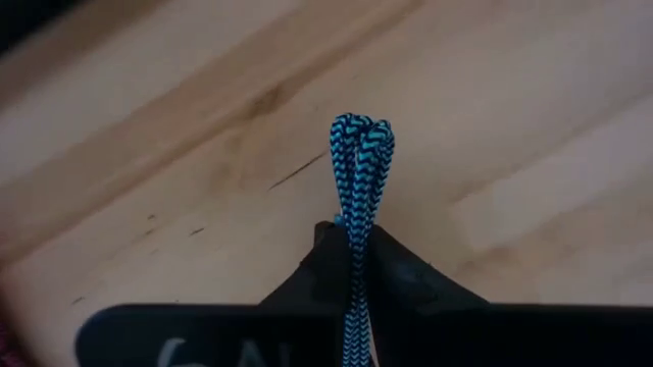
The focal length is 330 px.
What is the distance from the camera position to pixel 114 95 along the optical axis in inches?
4.70

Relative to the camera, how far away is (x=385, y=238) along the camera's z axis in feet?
0.308

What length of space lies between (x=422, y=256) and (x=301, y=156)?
5.8 centimetres

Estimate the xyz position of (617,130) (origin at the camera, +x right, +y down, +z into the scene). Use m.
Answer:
(0.102, -0.020, 0.115)

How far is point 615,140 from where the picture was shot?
0.380ft

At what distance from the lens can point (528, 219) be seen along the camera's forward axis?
0.395 feet

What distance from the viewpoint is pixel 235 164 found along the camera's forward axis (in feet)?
0.398

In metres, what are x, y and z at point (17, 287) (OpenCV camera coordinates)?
(-0.124, 0.040, 0.130)

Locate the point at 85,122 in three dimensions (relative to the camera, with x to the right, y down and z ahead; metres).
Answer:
(-0.090, -0.024, 0.121)

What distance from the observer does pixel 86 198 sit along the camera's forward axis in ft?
0.409

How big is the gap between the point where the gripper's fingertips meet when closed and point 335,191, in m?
0.022

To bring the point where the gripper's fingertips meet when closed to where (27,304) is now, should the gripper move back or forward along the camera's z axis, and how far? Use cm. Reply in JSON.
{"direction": "forward", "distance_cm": 2.2}

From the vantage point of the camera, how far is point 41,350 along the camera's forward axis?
0.133 meters

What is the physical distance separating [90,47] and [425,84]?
0.396ft

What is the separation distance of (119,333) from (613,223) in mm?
152

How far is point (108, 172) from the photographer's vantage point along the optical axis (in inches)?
4.85

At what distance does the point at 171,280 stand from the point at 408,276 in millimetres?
98

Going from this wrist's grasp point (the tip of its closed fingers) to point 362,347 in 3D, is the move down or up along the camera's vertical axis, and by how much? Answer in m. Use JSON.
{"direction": "down", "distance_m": 0.030}

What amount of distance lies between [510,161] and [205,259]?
119mm

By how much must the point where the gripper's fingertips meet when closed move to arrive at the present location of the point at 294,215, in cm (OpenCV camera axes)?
(-2.3, -0.8, 1.3)

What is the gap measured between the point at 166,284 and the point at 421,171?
10.7cm

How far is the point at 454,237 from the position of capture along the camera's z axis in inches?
4.81
